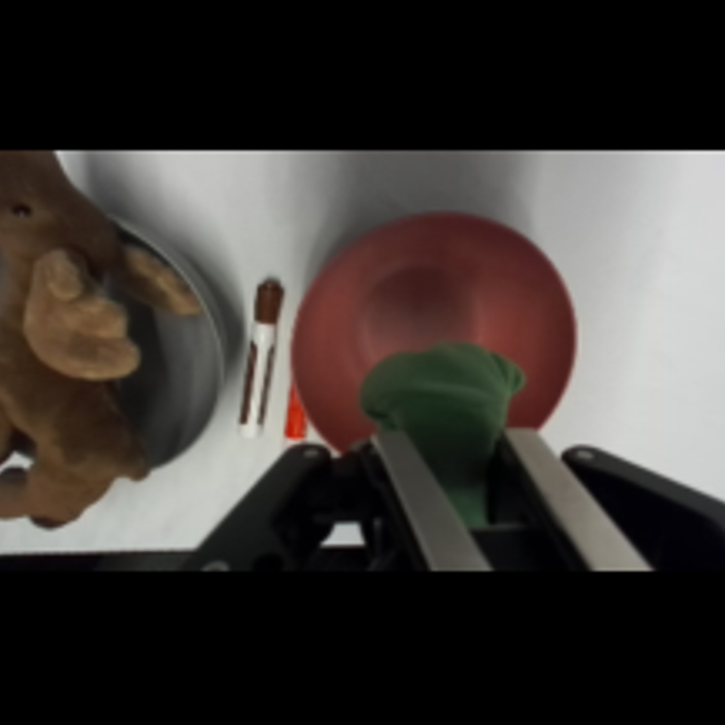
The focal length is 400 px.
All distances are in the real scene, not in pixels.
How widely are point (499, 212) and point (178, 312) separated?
0.219 meters

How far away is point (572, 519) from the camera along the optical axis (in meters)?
0.078

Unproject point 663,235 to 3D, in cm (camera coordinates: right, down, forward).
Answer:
(20.7, -8.8, 28.1)

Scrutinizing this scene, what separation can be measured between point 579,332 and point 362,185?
19.3 centimetres

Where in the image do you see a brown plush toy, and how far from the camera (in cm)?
(58, 339), 18.3 cm

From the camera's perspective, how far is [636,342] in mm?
310

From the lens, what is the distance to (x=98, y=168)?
258 mm

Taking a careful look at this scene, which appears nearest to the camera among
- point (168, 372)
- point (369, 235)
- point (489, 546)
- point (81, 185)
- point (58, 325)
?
point (489, 546)

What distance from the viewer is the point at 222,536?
8.1 centimetres

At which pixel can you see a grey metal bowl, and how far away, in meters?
[192, 379], 0.308 meters

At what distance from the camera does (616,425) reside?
337 millimetres

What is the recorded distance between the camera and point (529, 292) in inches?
10.25

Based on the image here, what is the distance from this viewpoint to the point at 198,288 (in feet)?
0.769

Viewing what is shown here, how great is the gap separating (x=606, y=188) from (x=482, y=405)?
0.228m

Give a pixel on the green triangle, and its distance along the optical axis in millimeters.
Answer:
[442,402], 127 millimeters

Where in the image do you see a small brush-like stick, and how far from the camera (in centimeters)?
[265, 345], 28.8 centimeters

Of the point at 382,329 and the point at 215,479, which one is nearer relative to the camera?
the point at 382,329

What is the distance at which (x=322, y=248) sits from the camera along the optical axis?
0.279 m

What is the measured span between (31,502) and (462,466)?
251mm

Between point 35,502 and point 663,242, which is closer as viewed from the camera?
point 35,502

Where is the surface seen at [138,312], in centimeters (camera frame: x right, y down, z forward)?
(-16.2, -3.6, 29.2)

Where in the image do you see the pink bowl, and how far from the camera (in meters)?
(436, 312), 0.290 meters
